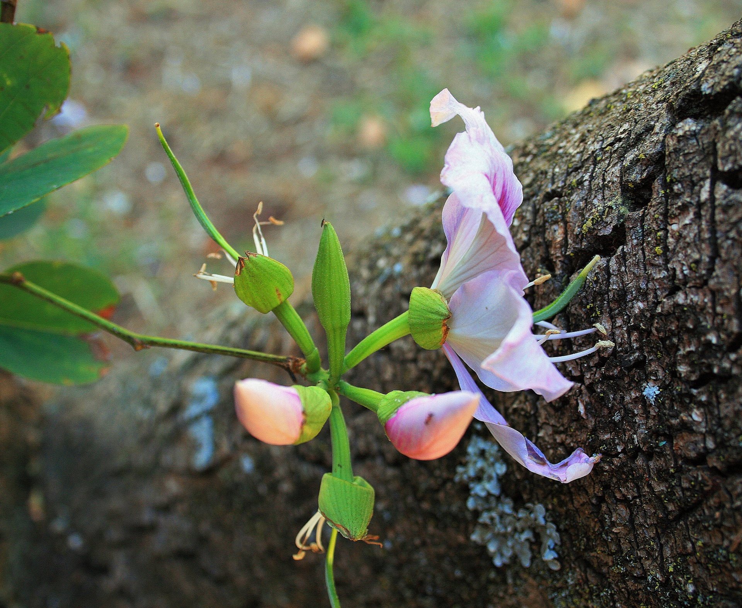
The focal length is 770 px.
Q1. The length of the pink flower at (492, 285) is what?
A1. ~9.0 cm

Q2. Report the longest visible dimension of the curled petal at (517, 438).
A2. ~4.4 cm

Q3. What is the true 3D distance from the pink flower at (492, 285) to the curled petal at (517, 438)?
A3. ~3.8 cm

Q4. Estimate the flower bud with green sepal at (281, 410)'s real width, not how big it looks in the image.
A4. ~1.3 cm

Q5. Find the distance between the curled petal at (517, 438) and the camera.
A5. ~18.4 cm

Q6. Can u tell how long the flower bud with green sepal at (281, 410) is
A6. ~2.0 cm

